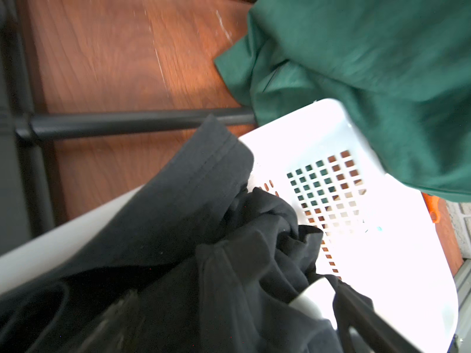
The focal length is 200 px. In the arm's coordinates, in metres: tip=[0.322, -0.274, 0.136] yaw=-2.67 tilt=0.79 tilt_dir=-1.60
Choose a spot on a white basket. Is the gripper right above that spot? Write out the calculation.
White basket: at (317, 166)
Spot straight below the gripper: (184, 257)
Offset right in the picture ≈ 0.130 m
Offset up in the picture ≈ 0.092 m
Picture right, in the arm's axes = (cos(yaw), sin(yaw)) = (cos(-2.67), sin(-2.67)) = (-0.891, -0.454)
Picture up, in the arm's axes = (-sin(yaw), cos(yaw)) = (0.454, -0.891)
Move = offset right × picture right + offset up × picture up = 0.130 × (-0.891, -0.454) + 0.092 × (0.454, -0.891) = (-0.074, -0.141) m
New position = tip + move = (0.322, -0.274) + (-0.074, -0.141) = (0.248, -0.415) m
Length of the move = √((-0.074)² + (-0.141)²) = 0.159 m
Lined up (within 0.02 m)? 0.159 ≥ 0.02, so no
